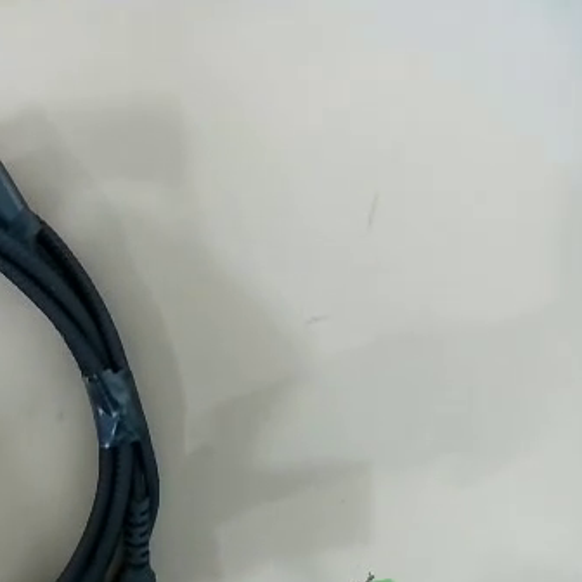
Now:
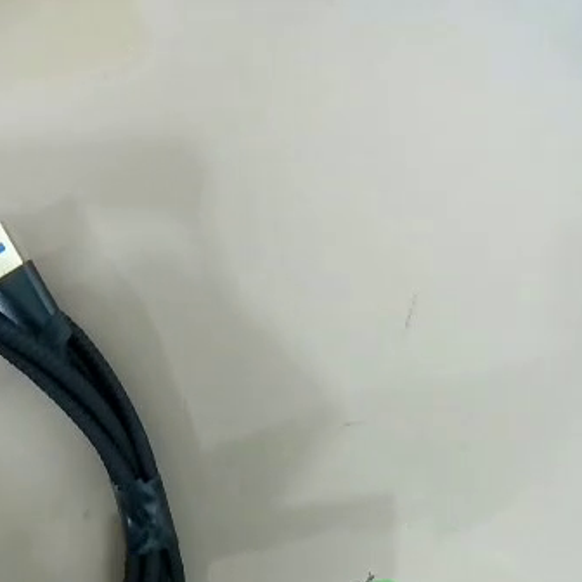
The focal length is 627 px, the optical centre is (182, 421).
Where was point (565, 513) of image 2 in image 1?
[541, 416]
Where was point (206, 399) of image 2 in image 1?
[174, 293]
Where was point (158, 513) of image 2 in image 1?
[128, 403]
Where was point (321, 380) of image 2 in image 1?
[286, 274]
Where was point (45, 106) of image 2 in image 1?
[15, 25]
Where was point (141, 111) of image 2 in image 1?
[105, 26]
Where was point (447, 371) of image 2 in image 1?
[412, 267]
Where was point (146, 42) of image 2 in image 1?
out of view
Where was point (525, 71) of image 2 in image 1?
out of view
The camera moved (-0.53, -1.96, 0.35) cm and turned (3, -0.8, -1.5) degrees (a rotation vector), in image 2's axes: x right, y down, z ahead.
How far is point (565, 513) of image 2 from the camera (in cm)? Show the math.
Same point in image 1: (541, 416)
Lens distortion: too large to triangulate
Depth by eye ≈ 18.2 cm
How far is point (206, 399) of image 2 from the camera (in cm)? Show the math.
Same point in image 1: (174, 293)
Lens distortion: small
With the camera's turn undone = (174, 293) rotated by (-3, 0.8, 1.5) degrees = (186, 327)
Parallax in y = 327 - 399 = -72 px
Pixels from centre = 327 - 421 = -94 px
Depth = (focal length × move down - pixels from centre × move ahead) / parallax = (627 × (-1.96) - (-94) × 0.35) / (-72) = (-1228.92 - (-32.9)) / (-72) = -1196.02 / (-72) = 16.6 cm
